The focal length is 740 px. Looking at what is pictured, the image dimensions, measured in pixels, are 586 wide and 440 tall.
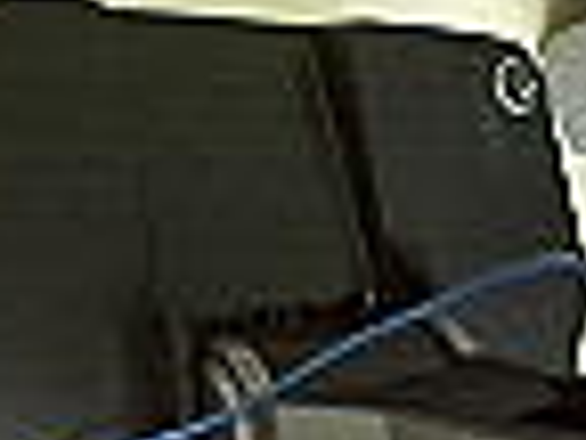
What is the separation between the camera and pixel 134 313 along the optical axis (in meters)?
0.459

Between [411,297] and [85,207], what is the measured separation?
25.6cm

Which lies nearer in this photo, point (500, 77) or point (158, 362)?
point (158, 362)

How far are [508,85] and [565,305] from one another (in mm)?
208

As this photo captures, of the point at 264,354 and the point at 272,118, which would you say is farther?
the point at 272,118

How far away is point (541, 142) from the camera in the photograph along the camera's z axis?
2.275 feet

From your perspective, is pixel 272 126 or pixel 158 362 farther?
pixel 272 126

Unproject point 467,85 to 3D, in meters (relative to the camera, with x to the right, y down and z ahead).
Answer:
(0.156, -0.120, 0.655)

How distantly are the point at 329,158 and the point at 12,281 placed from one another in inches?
10.70

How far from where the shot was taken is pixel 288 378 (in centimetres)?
37.0

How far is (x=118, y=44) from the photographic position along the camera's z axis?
1.616ft

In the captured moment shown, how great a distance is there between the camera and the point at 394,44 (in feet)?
2.043

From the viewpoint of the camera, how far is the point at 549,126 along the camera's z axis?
0.701 m

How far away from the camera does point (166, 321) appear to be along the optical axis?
438 mm

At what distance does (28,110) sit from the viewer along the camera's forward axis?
18.23 inches

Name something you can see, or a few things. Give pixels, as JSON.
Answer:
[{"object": "thin blue cable", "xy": [443, 305]}]

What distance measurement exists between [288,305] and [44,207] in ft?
0.619

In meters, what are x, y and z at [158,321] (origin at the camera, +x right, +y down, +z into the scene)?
(-0.083, 0.063, 0.462)
